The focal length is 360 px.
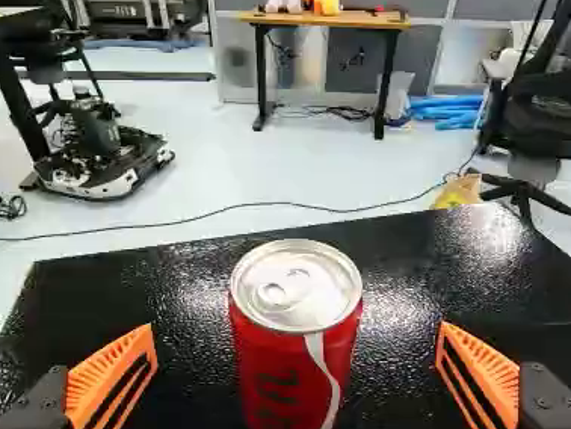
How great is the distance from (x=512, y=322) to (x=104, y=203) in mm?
1939

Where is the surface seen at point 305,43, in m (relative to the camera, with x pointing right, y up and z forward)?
(0.157, 1.265, 2.845)

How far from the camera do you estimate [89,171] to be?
1846mm

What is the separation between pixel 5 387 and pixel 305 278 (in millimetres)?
216

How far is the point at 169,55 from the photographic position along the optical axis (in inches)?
179.46

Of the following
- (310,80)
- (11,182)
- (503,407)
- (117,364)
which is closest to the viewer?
(503,407)

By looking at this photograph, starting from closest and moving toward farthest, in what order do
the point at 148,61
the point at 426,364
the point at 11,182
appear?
1. the point at 426,364
2. the point at 11,182
3. the point at 148,61

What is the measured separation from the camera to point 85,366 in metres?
0.139

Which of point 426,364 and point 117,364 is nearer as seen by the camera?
point 117,364

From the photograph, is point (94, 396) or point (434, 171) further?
point (434, 171)

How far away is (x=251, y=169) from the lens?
2190 mm

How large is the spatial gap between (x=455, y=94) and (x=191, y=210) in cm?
232.1

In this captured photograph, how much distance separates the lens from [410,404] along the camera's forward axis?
8.12 inches

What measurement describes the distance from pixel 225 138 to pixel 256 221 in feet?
3.426

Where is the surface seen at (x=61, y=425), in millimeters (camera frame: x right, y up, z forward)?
(-71, -67, 107)

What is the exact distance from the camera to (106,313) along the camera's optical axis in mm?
272

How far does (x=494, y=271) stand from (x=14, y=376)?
1.221ft

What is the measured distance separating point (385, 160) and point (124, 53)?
12.232 ft

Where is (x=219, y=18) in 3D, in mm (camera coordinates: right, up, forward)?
(-479, 1424, 2833)

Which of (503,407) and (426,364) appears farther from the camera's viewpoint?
(426,364)

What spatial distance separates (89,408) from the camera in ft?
0.393

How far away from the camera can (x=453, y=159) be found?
7.709 feet

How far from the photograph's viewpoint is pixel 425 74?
9.414 feet
